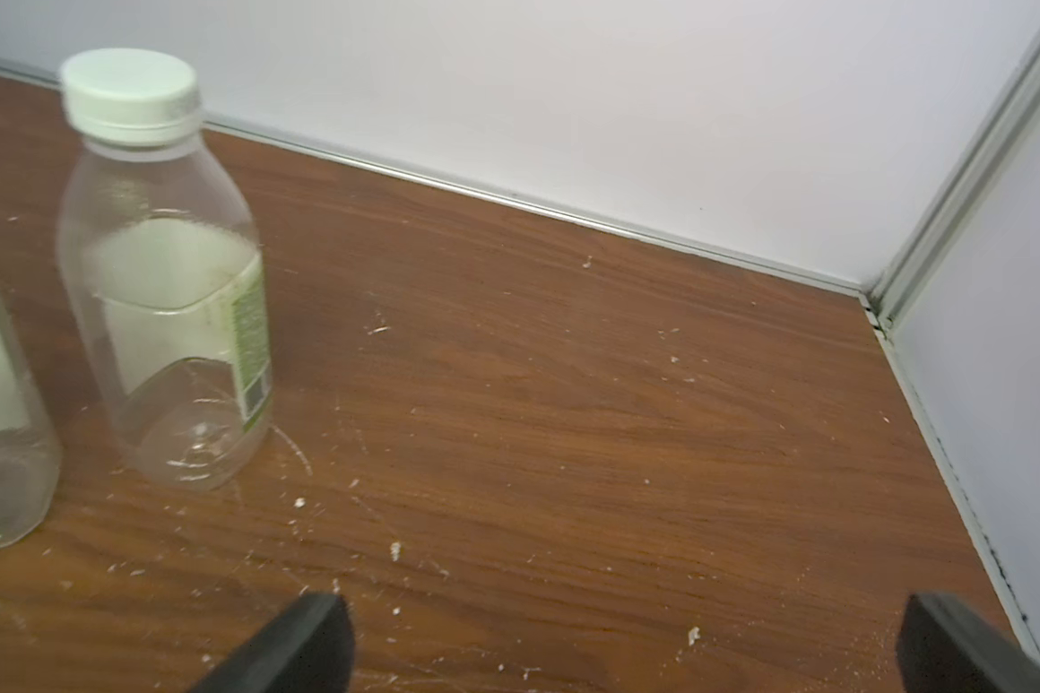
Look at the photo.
Operator: bigger irl: the plain bottle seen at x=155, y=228 or the white cap seen at x=132, y=97?
Robot: the plain bottle
Operator: Compared with the white cap seen at x=132, y=97, is the plain bottle down or up in the picture?
Robot: down
